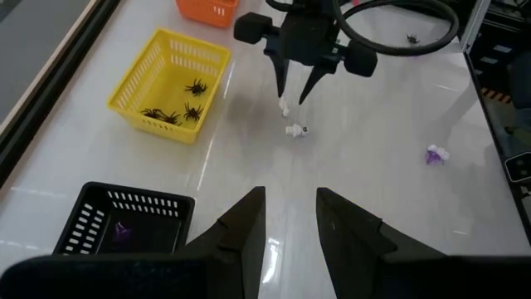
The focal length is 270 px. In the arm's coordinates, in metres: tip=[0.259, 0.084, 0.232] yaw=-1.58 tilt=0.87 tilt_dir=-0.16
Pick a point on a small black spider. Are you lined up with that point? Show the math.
Small black spider: pixel (192, 113)
Spot straight below the gripper: (242, 266)
Offset right in the image ≈ -0.081 m
Offset up in the image ≈ 0.202 m
Image right, in the arm's axes = (cos(yaw), sin(yaw)) = (cos(-1.58), sin(-1.58)) = (-0.009, -1.000)
Image up, in the arm's axes = (-sin(yaw), cos(yaw)) = (1.000, -0.009)
Move = offset right · image right + offset up · image up = -0.081 · (-0.009, -1.000) + 0.202 · (1.000, -0.009) = (0.203, 0.079) m
New position = tip + move = (0.259, 0.084) + (0.203, 0.079) = (0.462, 0.163) m
Length of the move = √(0.203² + 0.079²) = 0.218 m
Lined up (within 0.02 m)? 0.218 ≥ 0.02, so no
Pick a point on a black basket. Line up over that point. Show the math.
Black basket: pixel (126, 220)
Spot straight below the gripper: (242, 266)
Offset right in the image ≈ -0.136 m
Offset up in the image ≈ 0.046 m
Image right, in the arm's axes = (cos(yaw), sin(yaw)) = (cos(-1.58), sin(-1.58)) = (-0.009, -1.000)
Image up, in the arm's axes = (-sin(yaw), cos(yaw)) = (1.000, -0.009)
Move = offset right · image right + offset up · image up = -0.136 · (-0.009, -1.000) + 0.046 · (1.000, -0.009) = (0.047, 0.136) m
New position = tip + move = (0.259, 0.084) + (0.047, 0.136) = (0.306, 0.220) m
Length of the move = √(0.047² + 0.136²) = 0.144 m
Lined up already (within 0.02 m)? 0.144 ≥ 0.02, so no
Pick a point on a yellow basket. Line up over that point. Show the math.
Yellow basket: pixel (179, 59)
Spot straight below the gripper: (242, 266)
Offset right in the image ≈ -0.112 m
Offset up in the image ≈ 0.292 m
Image right, in the arm's axes = (cos(yaw), sin(yaw)) = (cos(-1.58), sin(-1.58)) = (-0.009, -1.000)
Image up, in the arm's axes = (-sin(yaw), cos(yaw)) = (1.000, -0.009)
Move = offset right · image right + offset up · image up = -0.112 · (-0.009, -1.000) + 0.292 · (1.000, -0.009) = (0.293, 0.109) m
New position = tip + move = (0.259, 0.084) + (0.293, 0.109) = (0.552, 0.193) m
Length of the move = √(0.293² + 0.109²) = 0.313 m
Lined up already (within 0.02 m)? 0.313 ≥ 0.02, so no
